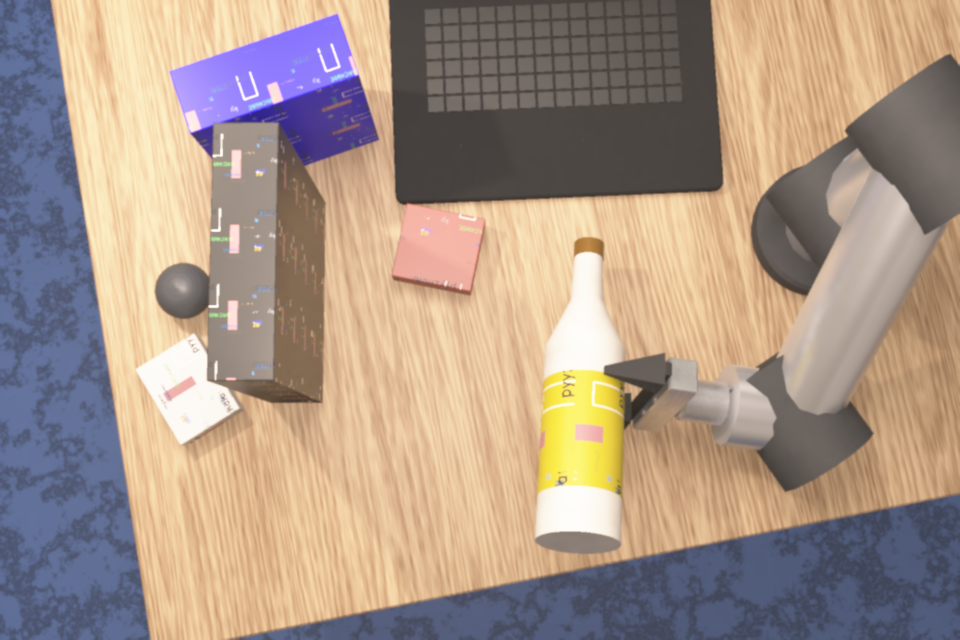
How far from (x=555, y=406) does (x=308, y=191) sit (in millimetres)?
305

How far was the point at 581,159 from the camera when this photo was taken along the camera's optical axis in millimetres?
1232

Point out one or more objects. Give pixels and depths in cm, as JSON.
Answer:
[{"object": "bottle", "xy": [582, 420], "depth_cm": 106.3}]

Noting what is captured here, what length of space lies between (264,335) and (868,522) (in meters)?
1.30

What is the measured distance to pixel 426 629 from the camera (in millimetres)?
1903

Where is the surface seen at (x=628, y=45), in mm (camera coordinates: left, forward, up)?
(-155, 1247, 286)

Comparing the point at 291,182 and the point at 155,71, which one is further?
the point at 155,71

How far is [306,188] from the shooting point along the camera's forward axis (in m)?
1.10

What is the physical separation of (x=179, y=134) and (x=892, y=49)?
2.473 feet

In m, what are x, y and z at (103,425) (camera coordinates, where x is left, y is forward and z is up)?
(0.613, 1.947, -0.172)

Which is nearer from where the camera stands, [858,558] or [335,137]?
[335,137]

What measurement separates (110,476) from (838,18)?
1317mm

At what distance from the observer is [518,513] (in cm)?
119.7

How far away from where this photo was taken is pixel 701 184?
122.8cm

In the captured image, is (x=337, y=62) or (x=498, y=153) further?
(x=498, y=153)

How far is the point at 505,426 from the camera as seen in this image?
47.58 inches

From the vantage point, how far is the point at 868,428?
112.0cm

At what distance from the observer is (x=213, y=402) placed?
1186mm
